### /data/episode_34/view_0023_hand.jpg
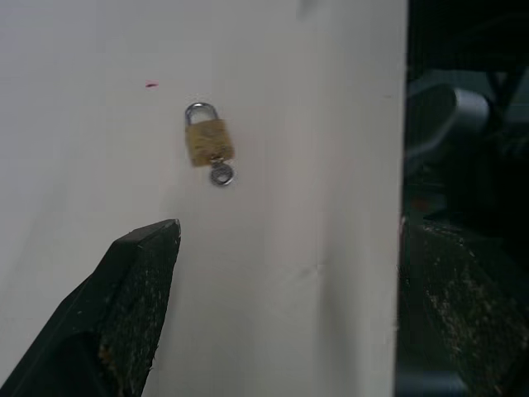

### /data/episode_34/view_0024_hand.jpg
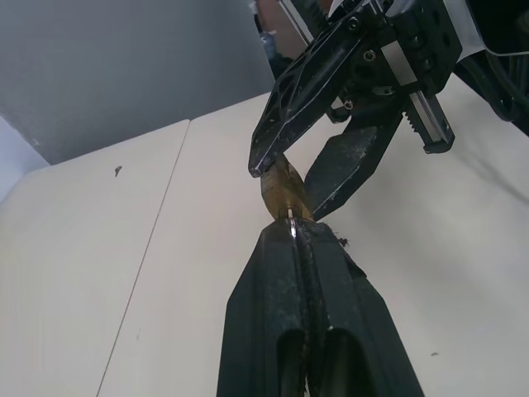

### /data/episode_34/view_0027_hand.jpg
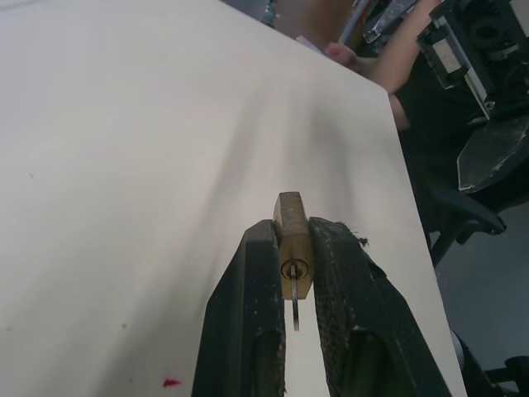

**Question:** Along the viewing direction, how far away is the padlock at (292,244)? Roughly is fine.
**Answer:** 9 centimeters

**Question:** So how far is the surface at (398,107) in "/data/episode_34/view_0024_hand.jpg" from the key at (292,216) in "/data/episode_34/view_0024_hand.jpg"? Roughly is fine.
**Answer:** 8 centimeters

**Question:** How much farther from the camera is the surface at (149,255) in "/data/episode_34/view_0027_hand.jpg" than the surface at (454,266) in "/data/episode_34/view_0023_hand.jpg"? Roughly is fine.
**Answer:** 9 centimeters

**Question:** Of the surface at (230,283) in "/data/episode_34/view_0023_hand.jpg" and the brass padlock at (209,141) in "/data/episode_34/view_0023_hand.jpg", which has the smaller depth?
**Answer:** the surface at (230,283) in "/data/episode_34/view_0023_hand.jpg"

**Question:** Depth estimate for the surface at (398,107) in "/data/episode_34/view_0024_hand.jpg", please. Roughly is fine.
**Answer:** 14 centimeters

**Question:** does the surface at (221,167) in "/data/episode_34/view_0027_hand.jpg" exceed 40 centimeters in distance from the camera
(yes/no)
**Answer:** no

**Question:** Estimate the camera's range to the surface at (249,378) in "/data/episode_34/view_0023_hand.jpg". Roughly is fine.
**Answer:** 13 centimeters

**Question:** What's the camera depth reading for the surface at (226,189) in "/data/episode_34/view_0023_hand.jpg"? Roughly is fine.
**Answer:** 17 centimeters

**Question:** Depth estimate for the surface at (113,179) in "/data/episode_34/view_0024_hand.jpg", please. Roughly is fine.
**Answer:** 52 centimeters

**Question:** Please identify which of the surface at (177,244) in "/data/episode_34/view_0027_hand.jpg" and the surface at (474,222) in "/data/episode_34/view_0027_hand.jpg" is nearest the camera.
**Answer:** the surface at (177,244) in "/data/episode_34/view_0027_hand.jpg"

